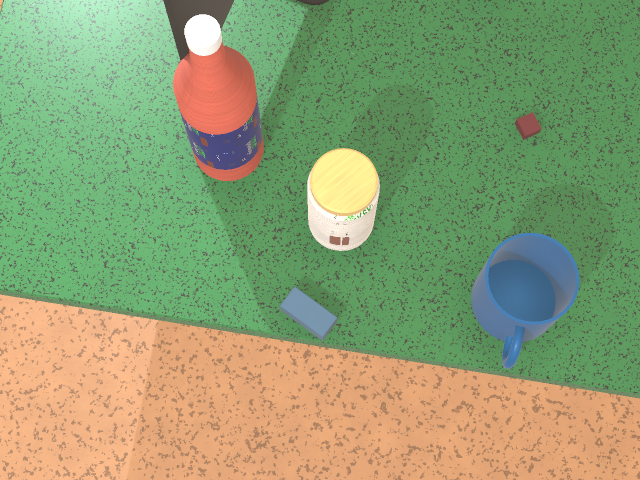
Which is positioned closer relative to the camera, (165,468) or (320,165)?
(320,165)

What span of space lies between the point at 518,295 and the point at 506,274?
2.5 centimetres

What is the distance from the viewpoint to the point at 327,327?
1.20m

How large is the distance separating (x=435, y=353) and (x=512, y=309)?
0.304 ft

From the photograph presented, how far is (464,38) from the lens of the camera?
1.31m

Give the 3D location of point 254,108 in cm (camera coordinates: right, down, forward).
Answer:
(-6.2, -12.5, 112.9)

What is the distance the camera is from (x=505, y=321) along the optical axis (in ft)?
3.76

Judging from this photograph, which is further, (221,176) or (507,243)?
(221,176)

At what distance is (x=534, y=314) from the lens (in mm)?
1231

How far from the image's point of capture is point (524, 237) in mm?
1152

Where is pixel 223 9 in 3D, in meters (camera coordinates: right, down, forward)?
(-0.097, -0.233, 1.199)

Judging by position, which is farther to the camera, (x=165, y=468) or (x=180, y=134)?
(x=165, y=468)

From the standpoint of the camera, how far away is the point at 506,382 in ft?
6.45

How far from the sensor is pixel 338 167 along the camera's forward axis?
1120mm

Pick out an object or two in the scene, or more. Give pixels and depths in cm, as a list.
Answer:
- block [308,313]: 120.7 cm
- bottle [218,103]: 107.1 cm

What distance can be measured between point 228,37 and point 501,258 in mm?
386

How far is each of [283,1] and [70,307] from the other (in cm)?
86.0

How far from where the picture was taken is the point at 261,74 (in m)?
1.30
